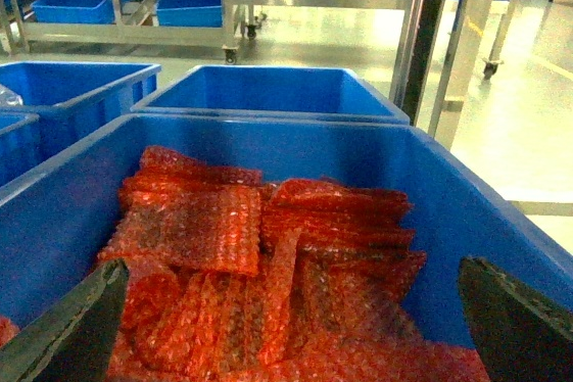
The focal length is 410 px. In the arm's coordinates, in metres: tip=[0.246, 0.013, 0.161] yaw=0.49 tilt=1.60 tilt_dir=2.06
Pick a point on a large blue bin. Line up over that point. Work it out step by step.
Large blue bin: at (11, 253)
Where the gripper would land: below the image
Offset right in the image: about -0.169 m
Offset up in the image: about 0.136 m
Image right, in the arm's axes = (cos(yaw), sin(yaw)) = (cos(0.49), sin(0.49)) = (0.882, 0.471)
Image up, in the arm's axes = (-sin(yaw), cos(yaw)) = (-0.471, 0.882)
Move = offset right * image right + offset up * image up = -0.169 * (0.882, 0.471) + 0.136 * (-0.471, 0.882) = (-0.213, 0.040) m
New position = tip + move = (0.246, 0.013) + (-0.213, 0.040) = (0.033, 0.053) m
Distance to move = sqrt((-0.213)^2 + 0.040^2) = 0.217 m
Lined up before moving (within 0.02 m)? 0.217 >= 0.02, so no
